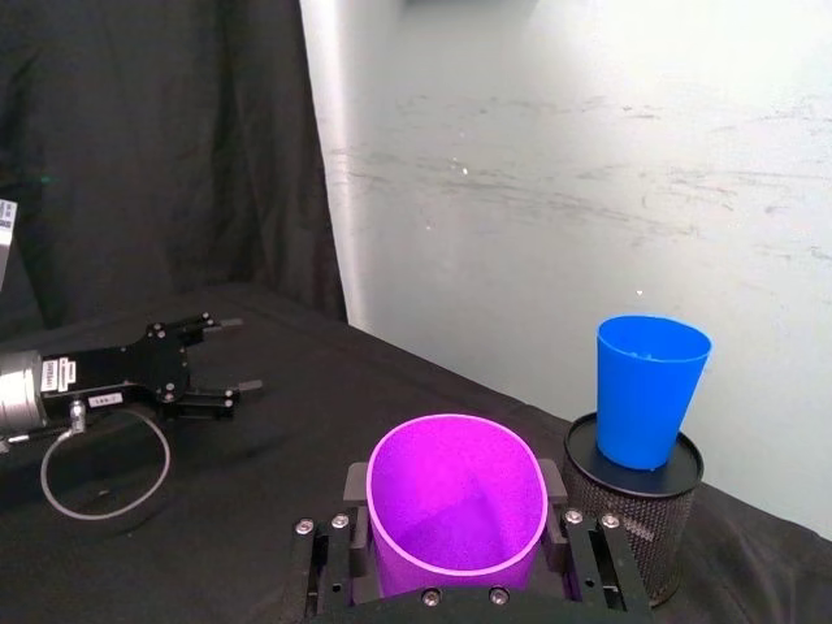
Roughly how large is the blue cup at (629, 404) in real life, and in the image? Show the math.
Physical span ≈ 9.5 cm
Edge pixels: (609, 458), (662, 318)
Apparent span = √((662 − 609)² + (458 − 318)²) = 150 px
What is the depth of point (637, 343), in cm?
33.3
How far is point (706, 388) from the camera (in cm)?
70.1
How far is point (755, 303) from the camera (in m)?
0.625
